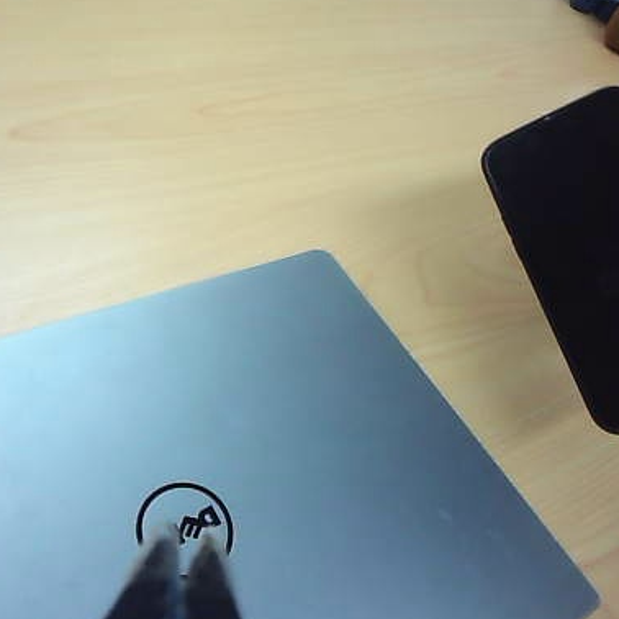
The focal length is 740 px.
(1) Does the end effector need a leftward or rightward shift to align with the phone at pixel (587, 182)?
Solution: right
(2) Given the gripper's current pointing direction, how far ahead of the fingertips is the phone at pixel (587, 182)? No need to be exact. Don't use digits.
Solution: twenty-eight centimetres
